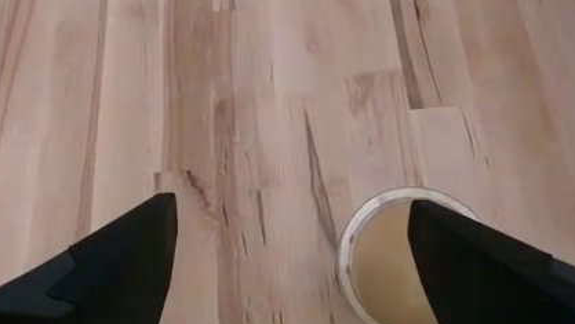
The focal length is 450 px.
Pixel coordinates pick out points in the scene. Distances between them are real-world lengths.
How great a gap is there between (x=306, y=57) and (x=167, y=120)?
0.111 meters

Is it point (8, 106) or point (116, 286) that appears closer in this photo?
point (116, 286)

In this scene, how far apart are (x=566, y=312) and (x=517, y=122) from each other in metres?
0.265

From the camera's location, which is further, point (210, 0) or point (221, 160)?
point (210, 0)

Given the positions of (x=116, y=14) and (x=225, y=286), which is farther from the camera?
(x=116, y=14)

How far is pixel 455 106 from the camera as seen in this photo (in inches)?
12.04

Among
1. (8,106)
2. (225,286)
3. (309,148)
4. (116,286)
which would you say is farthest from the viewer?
(8,106)

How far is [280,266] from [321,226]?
1.42 inches

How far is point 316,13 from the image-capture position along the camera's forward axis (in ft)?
1.097

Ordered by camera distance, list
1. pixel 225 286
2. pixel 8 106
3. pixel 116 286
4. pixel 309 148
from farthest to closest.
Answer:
pixel 8 106, pixel 309 148, pixel 225 286, pixel 116 286

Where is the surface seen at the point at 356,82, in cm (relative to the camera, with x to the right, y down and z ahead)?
(4.8, -5.6, 31.6)

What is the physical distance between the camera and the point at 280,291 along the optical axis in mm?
278

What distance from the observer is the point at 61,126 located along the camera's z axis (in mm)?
321

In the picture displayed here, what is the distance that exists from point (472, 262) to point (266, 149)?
0.227m

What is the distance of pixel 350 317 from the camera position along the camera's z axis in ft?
0.891

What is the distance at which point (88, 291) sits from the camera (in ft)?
0.199

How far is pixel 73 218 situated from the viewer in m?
0.299

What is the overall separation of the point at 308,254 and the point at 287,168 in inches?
2.24

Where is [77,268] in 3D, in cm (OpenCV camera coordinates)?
(-3.2, 1.6, 6.7)

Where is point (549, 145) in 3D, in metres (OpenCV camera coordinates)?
(0.165, -0.011, 0.294)

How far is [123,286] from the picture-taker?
0.235 feet

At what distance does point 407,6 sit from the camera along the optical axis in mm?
331

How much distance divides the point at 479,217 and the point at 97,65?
0.290 m
